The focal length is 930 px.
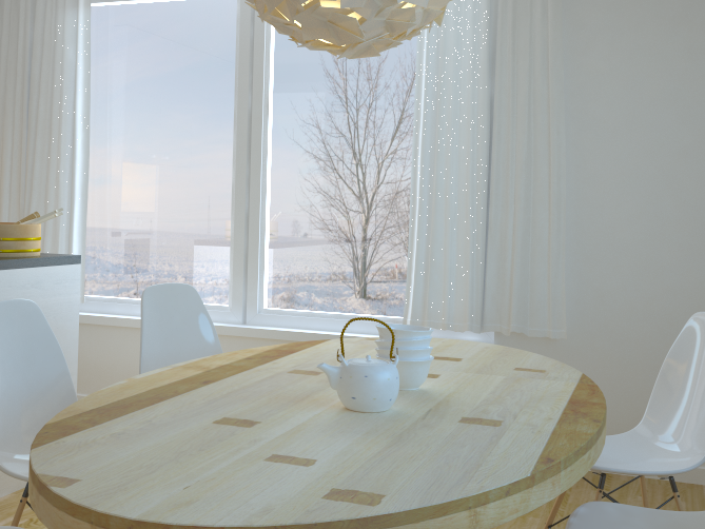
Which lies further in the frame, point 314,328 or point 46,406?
point 314,328

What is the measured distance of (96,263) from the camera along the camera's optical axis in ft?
17.8

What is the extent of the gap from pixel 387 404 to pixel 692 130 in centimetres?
276

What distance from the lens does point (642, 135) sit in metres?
4.37

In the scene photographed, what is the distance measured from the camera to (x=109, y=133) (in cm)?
536

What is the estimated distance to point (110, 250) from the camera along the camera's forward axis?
539cm

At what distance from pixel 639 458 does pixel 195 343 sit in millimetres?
1556

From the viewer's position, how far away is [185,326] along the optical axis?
3.43 meters

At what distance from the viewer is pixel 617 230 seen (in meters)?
4.43

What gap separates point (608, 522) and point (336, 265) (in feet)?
9.19

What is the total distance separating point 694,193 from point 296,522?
135 inches

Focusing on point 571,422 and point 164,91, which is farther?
point 164,91

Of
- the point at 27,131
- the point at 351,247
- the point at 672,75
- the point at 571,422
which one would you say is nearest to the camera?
the point at 571,422

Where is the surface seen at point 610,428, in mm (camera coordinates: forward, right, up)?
(4487, 1191, -752)

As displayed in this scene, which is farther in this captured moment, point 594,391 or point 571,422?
point 594,391

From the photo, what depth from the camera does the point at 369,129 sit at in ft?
16.0

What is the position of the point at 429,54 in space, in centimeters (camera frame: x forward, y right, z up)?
(459, 38, 104)

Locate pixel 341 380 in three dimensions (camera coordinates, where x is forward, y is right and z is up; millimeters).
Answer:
(2162, -26, -264)

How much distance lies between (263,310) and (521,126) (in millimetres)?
1691

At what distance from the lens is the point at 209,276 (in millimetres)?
5200

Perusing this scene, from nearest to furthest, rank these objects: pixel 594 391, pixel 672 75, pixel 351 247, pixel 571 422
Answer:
1. pixel 571 422
2. pixel 594 391
3. pixel 672 75
4. pixel 351 247

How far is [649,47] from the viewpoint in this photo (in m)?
4.34

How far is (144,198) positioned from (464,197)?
1.90 metres
